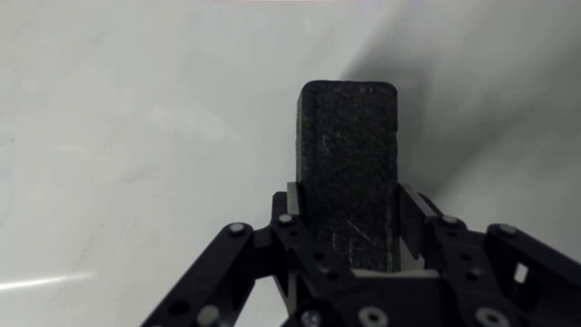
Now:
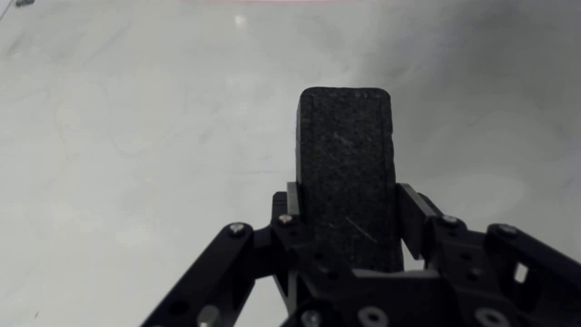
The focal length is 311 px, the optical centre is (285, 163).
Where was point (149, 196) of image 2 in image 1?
[107, 33]
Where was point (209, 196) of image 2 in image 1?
[166, 30]
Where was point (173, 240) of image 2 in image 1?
[125, 78]
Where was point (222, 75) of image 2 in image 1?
out of view
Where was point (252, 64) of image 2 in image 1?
out of view
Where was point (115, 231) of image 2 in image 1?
[75, 70]
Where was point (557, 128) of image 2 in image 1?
out of view
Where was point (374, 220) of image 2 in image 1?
moved
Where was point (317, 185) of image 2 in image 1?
moved
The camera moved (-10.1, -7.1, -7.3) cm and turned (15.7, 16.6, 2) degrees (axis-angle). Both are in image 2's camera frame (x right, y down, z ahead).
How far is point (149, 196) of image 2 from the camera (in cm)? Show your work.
Match in image 1: (107, 33)
Lens distortion: small
Corrected for the turn = (107, 33) rotated by (-15.7, -16.6, -2) degrees = (-22, 115)
Shift in x = -22 - 149 = -171 px
Pixels from centre = -22 - 285 = -307 px
Depth = (focal length * move right - pixels from centre * move ahead) / shift = (311 * (-10.1) - (-307) * (-7.3)) / (-171) = (-3141.1 - 2241.1) / (-171) = -5382.2 / (-171) = 31.5 cm
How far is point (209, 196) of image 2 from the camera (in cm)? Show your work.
Match in image 1: (166, 30)
Lens distortion: small
Corrected for the turn = (166, 30) rotated by (-15.7, -16.6, -2) degrees = (58, 115)
Shift in x = 58 - 209 = -151 px
Pixels from centre = 58 - 285 = -227 px
Depth = (focal length * move right - pixels from centre * move ahead) / shift = (311 * (-10.1) - (-227) * (-7.3)) / (-151) = (-3141.1 - 1657.1) / (-151) = -4798.2 / (-151) = 31.8 cm
